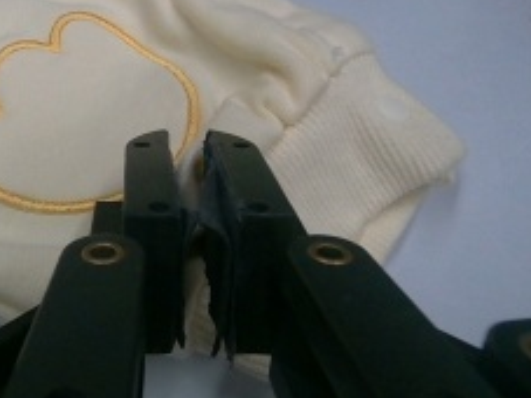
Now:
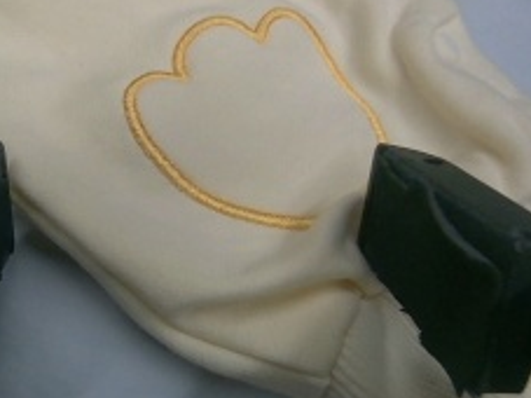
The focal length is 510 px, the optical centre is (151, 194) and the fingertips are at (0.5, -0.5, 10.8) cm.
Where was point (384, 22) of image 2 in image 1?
out of view
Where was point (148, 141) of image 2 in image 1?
out of view
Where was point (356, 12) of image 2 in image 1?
out of view
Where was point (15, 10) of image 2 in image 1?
out of view
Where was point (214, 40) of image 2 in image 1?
[14, 68]
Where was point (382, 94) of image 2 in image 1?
[181, 49]
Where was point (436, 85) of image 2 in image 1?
[215, 28]
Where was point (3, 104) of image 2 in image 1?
out of view
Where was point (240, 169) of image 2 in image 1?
[71, 169]
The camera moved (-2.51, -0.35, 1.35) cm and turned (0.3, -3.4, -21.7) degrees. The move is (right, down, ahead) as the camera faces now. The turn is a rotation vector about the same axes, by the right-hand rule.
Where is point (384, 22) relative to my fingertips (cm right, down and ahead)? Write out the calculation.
Same point in image 1: out of view, so can't triangulate
Estimated depth ~ 13.4 cm
Right of the camera = (x - centre x) * depth / focal length = (384 - 151) * 13.4 / 510 = 6.1 cm
Down from the camera = (y - centre y) * depth / focal length = (22 - 194) * 13.4 / 510 = -4.5 cm
From the fingertips = (right, down, depth) - fingertips = (6.1, -4.5, 13.4) - (0.5, -0.5, 10.8) = (5.6, -4.0, 2.6) cm
Would the fingertips close on that exact spot? no
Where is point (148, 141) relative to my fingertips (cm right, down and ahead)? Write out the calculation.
Same point in image 1: out of view, so can't triangulate
Estimated depth ~ 10.3 cm
Right of the camera = (x - centre x) * depth / focal length = (148 - 151) * 10.3 / 510 = -0.1 cm
Down from the camera = (y - centre y) * depth / focal length = (141 - 194) * 10.3 / 510 = -1.1 cm
From the fingertips = (right, down, depth) - fingertips = (-0.1, -1.1, 10.3) - (0.5, -0.5, 10.8) = (-0.6, -0.6, -0.5) cm
Would the fingertips close on that exact spot? yes
